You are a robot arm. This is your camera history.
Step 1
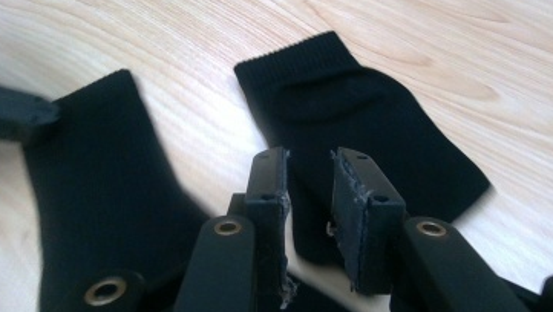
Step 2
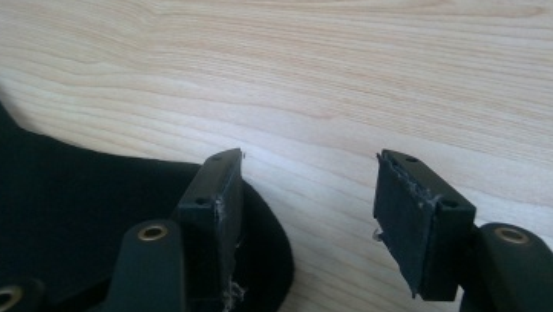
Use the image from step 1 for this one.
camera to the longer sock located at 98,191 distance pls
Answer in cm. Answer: 17.6 cm.
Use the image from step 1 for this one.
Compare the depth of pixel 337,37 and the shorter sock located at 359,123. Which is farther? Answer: Pixel 337,37.
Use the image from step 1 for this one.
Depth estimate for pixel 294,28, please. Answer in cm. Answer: 23.0 cm.
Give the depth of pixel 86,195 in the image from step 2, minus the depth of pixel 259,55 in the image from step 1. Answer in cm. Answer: -5.2 cm.
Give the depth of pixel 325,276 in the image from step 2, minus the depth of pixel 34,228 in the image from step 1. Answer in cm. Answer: -4.0 cm.
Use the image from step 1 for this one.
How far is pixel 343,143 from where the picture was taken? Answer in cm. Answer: 18.3 cm.
